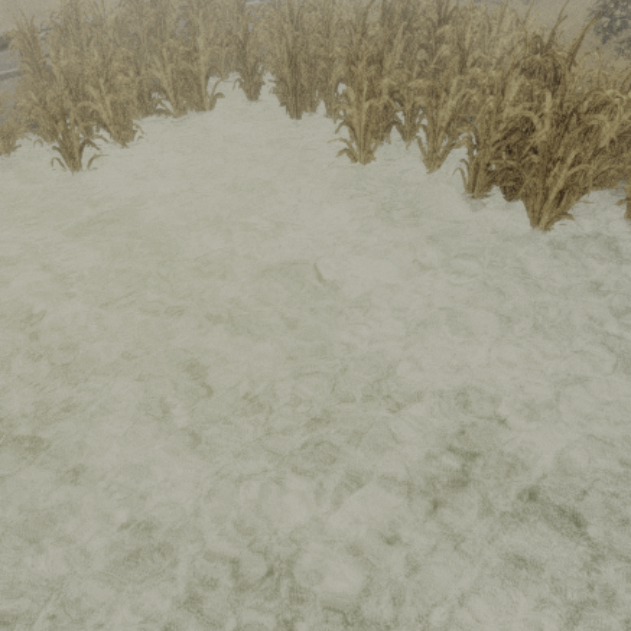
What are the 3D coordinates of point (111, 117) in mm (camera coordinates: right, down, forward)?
(-3526, -3414, 7532)

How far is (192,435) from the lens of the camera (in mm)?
4007

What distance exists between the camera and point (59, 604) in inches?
116

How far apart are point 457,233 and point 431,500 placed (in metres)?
3.70

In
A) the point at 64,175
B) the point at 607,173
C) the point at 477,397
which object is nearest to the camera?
the point at 477,397

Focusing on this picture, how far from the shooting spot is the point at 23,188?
7728 mm

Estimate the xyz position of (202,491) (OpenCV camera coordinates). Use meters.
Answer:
(-0.91, 1.40, 3.62)

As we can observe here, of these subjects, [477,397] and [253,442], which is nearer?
[253,442]

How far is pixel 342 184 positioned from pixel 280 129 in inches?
111

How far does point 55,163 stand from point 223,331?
6191mm

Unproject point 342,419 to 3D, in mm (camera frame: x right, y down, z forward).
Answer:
(218, 922, 4186)

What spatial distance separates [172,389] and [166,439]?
58 centimetres

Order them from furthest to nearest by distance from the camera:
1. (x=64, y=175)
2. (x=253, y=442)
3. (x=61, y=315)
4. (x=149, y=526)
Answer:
(x=64, y=175) > (x=61, y=315) > (x=253, y=442) > (x=149, y=526)

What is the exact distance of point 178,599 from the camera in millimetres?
3026

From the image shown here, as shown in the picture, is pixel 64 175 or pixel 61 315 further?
pixel 64 175

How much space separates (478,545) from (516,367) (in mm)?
1763

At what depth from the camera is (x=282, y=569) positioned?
10.6ft

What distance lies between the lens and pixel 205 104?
30.5 ft

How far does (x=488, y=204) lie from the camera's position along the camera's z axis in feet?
22.0

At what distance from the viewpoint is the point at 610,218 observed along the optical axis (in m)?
6.28

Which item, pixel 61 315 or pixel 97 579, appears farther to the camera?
pixel 61 315

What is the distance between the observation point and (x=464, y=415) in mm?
4181

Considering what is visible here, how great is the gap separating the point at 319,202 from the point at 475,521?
488 centimetres
